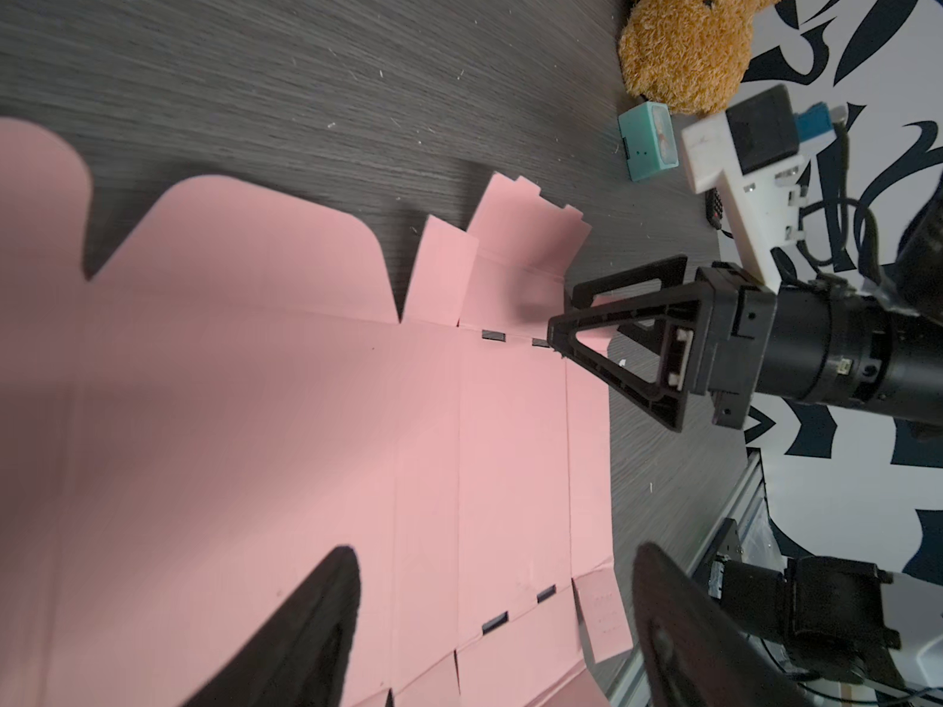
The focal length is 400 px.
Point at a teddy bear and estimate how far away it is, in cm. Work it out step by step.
Location: (686, 39)
Edges: (619, 56), (750, 56)
Apparent size = 750 - 619 = 131 px
True size ~ 12.8 cm
Distance from the camera = focal length * true size / apparent size = 400 * 12.8 / 131 = 39.1 cm
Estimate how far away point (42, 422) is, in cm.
10.6
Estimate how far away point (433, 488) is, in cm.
19.4
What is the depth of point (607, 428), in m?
0.318
